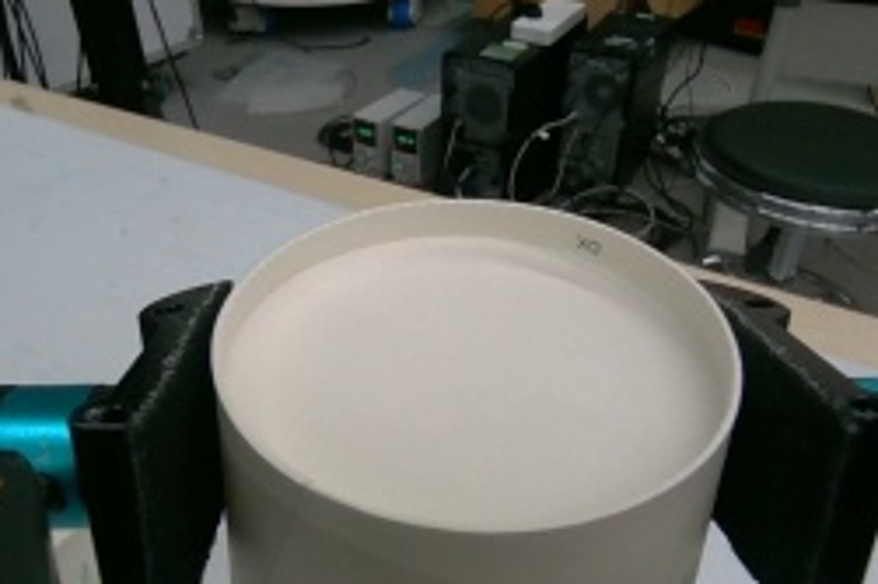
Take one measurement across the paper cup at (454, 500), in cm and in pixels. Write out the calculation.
True span ≈ 5.4 cm
Edge pixels: (229, 500), (711, 500)
Apparent span = 711 − 229 = 482 px
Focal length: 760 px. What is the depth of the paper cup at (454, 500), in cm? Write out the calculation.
Depth = focal length × true span / apparent span = 760 × 5.4 / 482 = 8.5 cm
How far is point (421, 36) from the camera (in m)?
2.665
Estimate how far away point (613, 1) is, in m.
2.270
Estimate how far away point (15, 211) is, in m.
0.487
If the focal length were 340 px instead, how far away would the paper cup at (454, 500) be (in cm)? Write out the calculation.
Depth = focal length × true span / apparent span = 340 × 5.4 / 482 = 3.8 cm
